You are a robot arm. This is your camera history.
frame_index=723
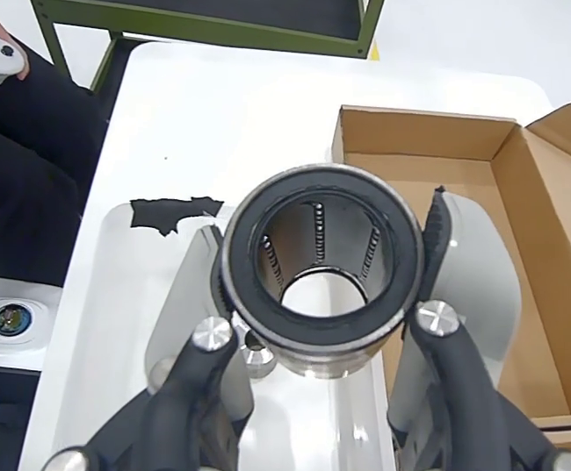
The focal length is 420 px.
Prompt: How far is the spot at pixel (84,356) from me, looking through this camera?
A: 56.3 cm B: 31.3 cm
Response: B: 31.3 cm

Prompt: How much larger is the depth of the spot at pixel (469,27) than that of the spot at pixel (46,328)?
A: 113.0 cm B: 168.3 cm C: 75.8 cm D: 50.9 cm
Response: A: 113.0 cm

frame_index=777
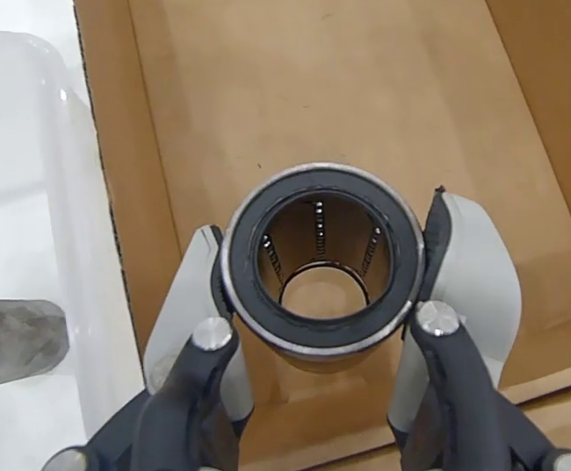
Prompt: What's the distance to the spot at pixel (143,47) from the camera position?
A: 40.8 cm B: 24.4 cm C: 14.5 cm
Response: B: 24.4 cm

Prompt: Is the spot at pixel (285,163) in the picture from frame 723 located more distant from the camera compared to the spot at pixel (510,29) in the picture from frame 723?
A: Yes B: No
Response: B: No

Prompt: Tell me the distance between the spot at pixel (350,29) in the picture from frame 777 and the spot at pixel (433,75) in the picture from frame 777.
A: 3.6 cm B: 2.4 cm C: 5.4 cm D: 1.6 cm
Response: C: 5.4 cm

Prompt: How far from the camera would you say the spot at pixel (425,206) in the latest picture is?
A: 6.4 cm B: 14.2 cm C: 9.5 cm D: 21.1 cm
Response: D: 21.1 cm

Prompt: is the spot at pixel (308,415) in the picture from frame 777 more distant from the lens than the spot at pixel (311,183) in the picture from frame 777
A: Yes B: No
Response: A: Yes

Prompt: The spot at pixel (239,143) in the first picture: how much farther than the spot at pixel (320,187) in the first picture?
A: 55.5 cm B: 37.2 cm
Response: B: 37.2 cm

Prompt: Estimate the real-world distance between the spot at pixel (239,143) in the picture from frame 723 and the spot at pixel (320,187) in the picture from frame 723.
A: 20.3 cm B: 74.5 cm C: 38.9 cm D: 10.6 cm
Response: C: 38.9 cm

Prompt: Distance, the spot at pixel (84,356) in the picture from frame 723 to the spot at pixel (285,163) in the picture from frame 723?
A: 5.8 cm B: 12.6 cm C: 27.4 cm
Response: C: 27.4 cm

